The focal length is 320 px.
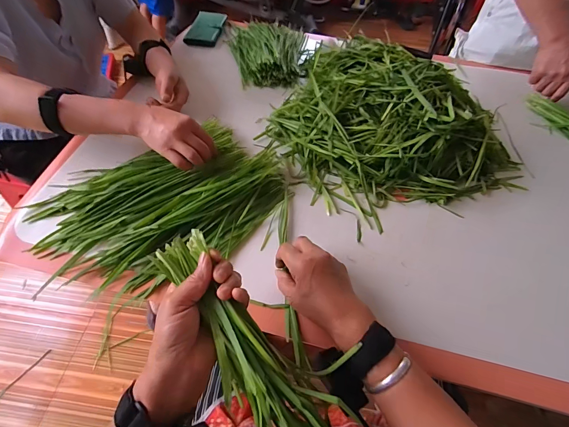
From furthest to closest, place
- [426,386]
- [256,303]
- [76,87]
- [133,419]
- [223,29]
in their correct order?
[223,29] > [76,87] > [256,303] > [426,386] > [133,419]

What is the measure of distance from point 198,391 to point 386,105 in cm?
48.9

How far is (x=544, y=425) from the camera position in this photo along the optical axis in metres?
1.09

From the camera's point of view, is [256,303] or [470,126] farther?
[470,126]

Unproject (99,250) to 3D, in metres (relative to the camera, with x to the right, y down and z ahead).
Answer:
(-0.261, 0.052, 0.452)

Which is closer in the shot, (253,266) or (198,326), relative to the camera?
(198,326)

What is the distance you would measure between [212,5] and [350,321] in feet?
8.54

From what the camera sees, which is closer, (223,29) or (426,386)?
(426,386)

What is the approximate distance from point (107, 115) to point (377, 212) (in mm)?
442

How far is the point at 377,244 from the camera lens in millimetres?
491

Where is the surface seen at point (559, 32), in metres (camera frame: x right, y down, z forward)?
(0.565, -0.372, 0.661)

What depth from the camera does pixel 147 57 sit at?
677 millimetres

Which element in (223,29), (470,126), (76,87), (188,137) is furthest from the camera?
(223,29)

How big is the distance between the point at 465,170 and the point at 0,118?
73.9cm

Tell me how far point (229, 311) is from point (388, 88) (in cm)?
44.9

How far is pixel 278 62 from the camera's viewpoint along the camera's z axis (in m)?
0.70

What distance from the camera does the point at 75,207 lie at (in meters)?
0.49

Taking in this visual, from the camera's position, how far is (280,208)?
0.51 meters

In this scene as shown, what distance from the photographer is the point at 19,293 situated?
44.57 inches

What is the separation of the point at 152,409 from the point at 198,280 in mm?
114

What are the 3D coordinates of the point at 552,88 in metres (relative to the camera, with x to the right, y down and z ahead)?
(0.565, -0.263, 0.679)

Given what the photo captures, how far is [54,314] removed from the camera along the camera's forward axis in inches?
42.69

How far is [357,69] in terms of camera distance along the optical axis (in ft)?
1.97
